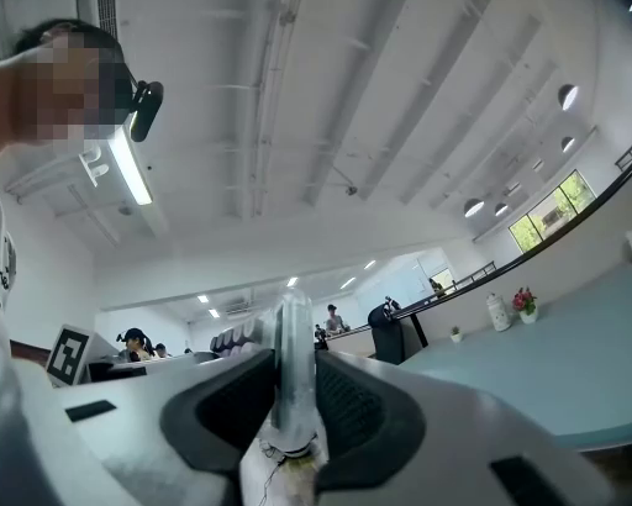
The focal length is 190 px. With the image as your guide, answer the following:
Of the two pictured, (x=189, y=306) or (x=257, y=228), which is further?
(x=189, y=306)

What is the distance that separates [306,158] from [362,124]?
1.046m

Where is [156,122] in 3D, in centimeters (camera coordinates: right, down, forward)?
(-162.9, -138.7, 129.2)

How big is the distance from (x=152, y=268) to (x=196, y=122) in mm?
2097

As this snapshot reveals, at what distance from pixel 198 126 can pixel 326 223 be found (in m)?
2.606

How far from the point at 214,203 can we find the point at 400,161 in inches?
141.76

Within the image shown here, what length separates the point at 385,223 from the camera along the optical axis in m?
4.098

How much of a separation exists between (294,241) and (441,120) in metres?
3.596

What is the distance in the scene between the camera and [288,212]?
3.383 metres

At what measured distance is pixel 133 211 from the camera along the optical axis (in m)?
1.836

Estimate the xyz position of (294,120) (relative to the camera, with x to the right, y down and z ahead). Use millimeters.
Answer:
(-252, -1740, 2121)

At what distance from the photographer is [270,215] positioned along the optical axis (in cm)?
322.8

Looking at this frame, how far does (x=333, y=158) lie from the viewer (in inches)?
107.96

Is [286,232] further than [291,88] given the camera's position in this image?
Yes

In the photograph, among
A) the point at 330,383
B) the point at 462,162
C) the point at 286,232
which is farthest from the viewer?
the point at 462,162

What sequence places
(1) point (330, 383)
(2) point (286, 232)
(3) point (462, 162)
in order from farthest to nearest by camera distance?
(3) point (462, 162), (2) point (286, 232), (1) point (330, 383)

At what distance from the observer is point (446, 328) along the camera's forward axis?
1.017 meters

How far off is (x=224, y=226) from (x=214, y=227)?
0.165 m

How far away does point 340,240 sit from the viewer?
3458 mm

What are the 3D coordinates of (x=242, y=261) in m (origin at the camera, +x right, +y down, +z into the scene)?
(-1.110, 0.122, 2.667)

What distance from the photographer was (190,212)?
2512 millimetres

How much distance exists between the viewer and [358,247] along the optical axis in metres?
3.523

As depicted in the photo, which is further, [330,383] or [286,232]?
[286,232]
